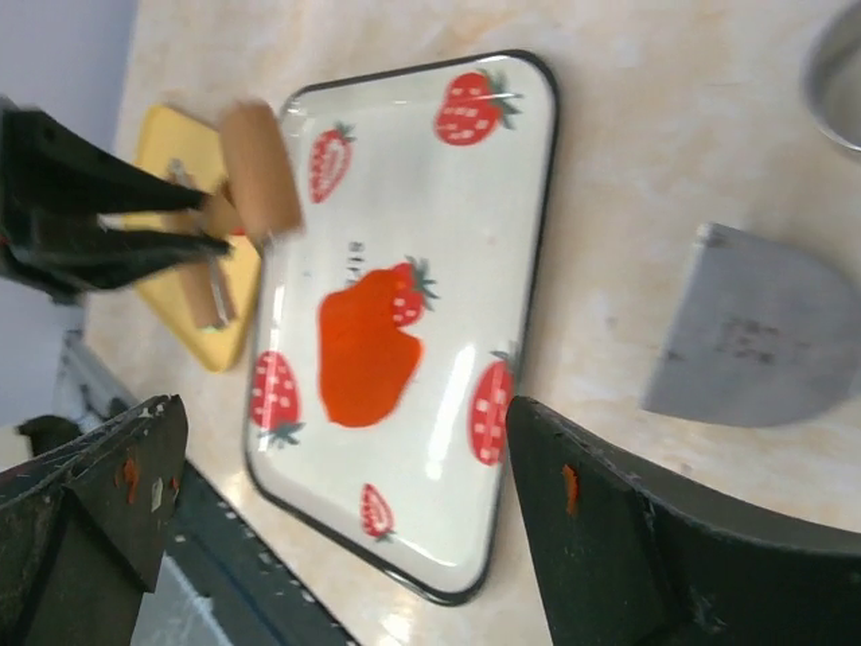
Operator: How far are the gripper fingertips from the grey metal scraper blade at (x=771, y=342) in centimetres? Return JSON.
Robot: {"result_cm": 21.7}
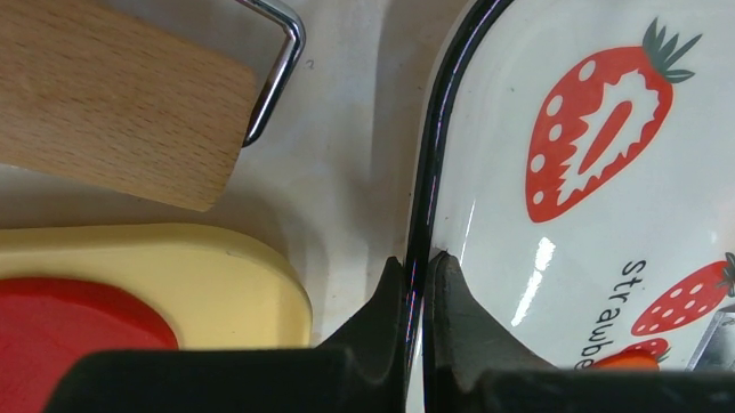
Operator: How far are the gripper fingertips from the wooden roller at (x=80, y=97) in centimetres? Return JSON.
Robot: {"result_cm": 9.8}
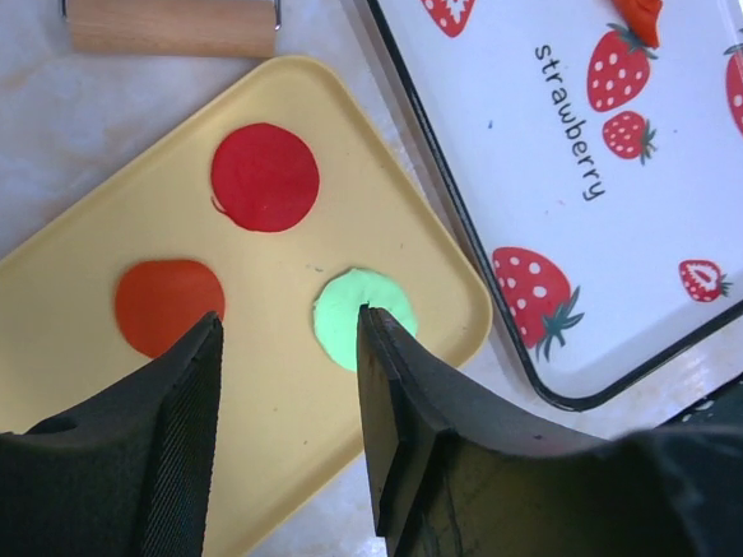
Operator: How far are the gripper fingertips from the red disc at (x=263, y=158) in centimetres? Return JSON.
Robot: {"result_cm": 18.4}
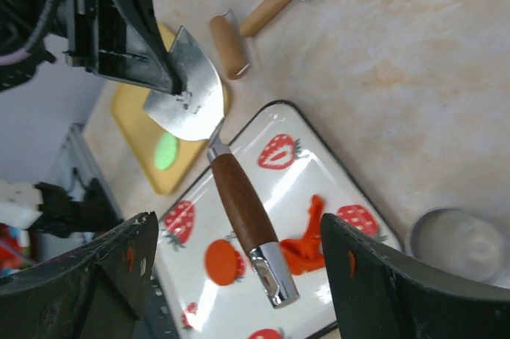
Operator: How far are the gripper fingertips from the wooden roller at (x=226, y=39) in centimetres? Return JSON.
Robot: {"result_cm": 39.4}
